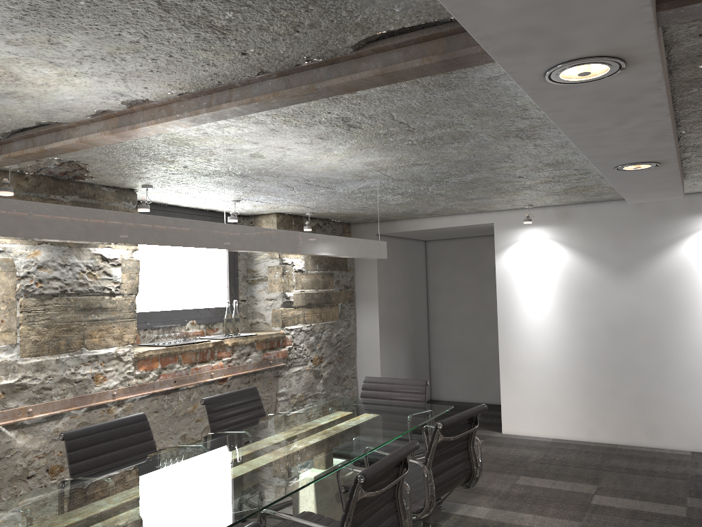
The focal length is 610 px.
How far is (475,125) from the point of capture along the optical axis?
270 cm

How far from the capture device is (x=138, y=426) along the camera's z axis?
10.1ft

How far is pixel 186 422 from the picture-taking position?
4418 millimetres

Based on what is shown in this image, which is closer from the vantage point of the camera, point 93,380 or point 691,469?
point 93,380

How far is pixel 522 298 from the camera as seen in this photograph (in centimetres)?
578

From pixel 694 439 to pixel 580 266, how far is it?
169cm

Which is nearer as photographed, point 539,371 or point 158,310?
point 158,310

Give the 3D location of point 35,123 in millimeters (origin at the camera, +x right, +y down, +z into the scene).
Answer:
(-1289, -570, 2482)

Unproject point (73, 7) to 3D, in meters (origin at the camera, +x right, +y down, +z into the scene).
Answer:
(-0.68, -0.62, 1.48)

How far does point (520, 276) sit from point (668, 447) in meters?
1.90

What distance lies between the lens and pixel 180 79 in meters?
2.01

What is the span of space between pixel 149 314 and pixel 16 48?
3143 mm

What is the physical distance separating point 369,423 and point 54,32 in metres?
2.41

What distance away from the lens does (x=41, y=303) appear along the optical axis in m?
3.49

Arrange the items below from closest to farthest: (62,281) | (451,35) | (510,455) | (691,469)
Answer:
(451,35), (62,281), (691,469), (510,455)

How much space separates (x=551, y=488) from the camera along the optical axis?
14.0 ft

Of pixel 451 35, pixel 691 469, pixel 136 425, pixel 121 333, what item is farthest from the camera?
pixel 691 469

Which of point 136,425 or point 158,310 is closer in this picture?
point 136,425

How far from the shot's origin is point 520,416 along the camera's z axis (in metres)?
5.76

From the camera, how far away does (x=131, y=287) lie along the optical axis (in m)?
4.04

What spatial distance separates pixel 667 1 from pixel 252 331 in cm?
461

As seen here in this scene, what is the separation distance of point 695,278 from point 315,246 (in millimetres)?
3584

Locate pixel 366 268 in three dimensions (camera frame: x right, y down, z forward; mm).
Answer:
(168, 56, 6615)
